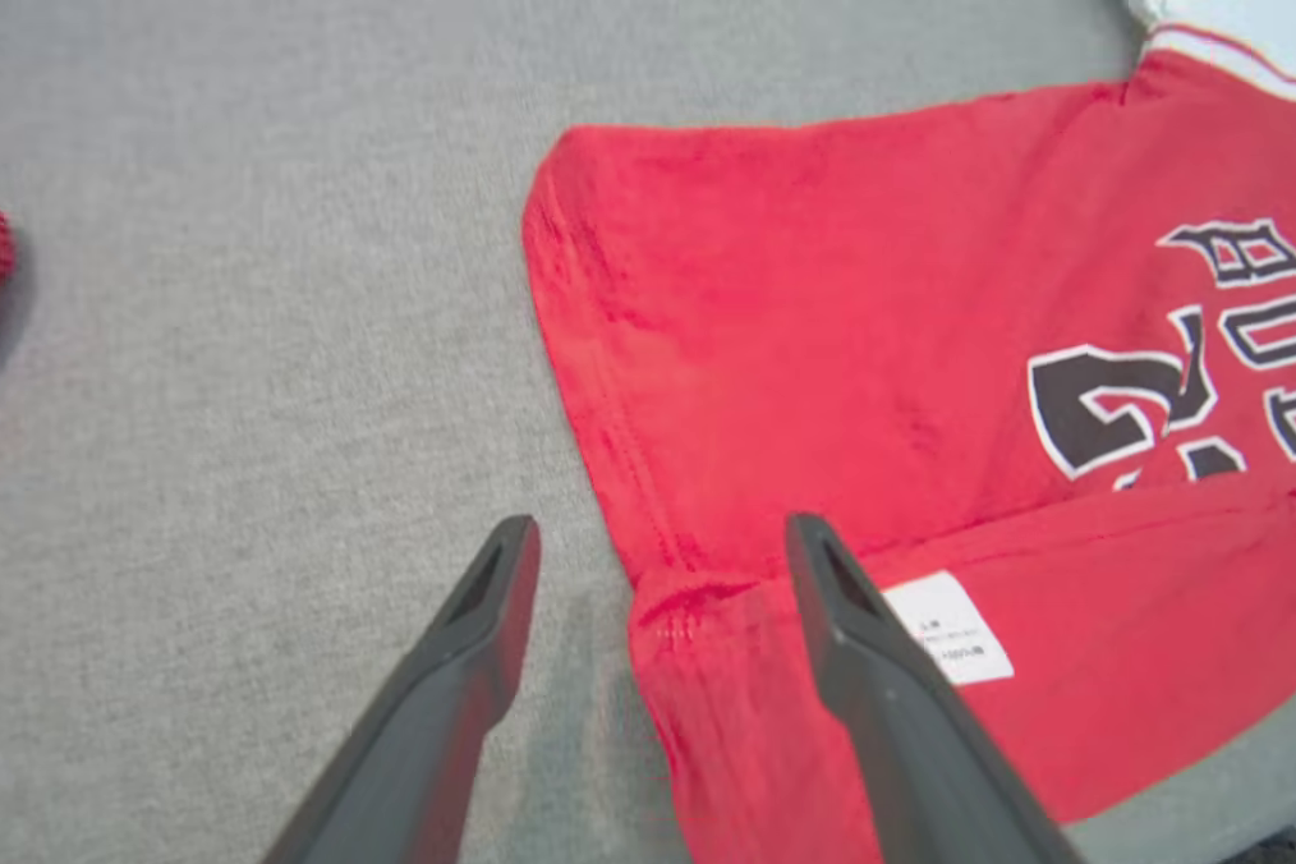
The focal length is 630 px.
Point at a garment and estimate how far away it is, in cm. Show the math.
Pixel: (1062, 330)
Edge pixels: (978, 100), (1161, 778)
Size in the image = √((1161 - 978)² + (778 - 100)²) = 702 px
True size ≈ 22.9 cm
Distance = focal length · true size / size in the image = 630 · 22.9 / 702 = 20.6 cm
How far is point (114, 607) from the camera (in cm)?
16.2
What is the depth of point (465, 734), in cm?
7.2
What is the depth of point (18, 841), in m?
0.15
